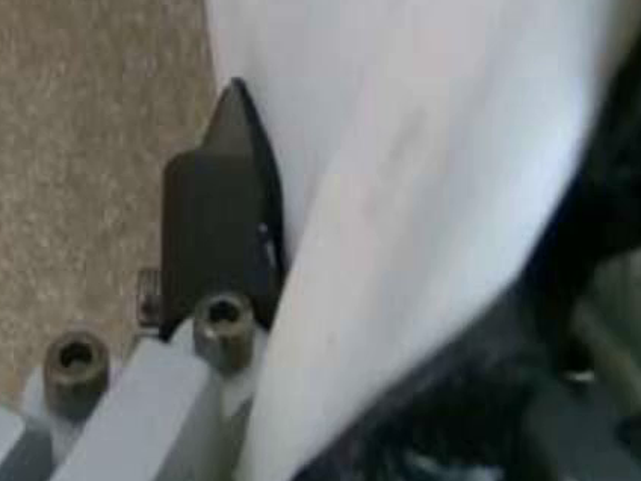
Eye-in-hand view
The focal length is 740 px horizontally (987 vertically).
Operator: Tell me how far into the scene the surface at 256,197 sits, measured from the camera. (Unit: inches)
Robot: It's about 4.6 in away.
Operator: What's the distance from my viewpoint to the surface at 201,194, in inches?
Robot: It's about 4.6 in away.
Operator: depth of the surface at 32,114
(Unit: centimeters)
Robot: The camera is 29.3 cm from the surface at 32,114.
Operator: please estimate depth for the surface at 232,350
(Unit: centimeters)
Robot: The camera is 9.9 cm from the surface at 232,350.
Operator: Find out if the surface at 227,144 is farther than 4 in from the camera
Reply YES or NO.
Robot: YES
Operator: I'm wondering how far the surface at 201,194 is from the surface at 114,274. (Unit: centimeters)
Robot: Around 20.6 cm.
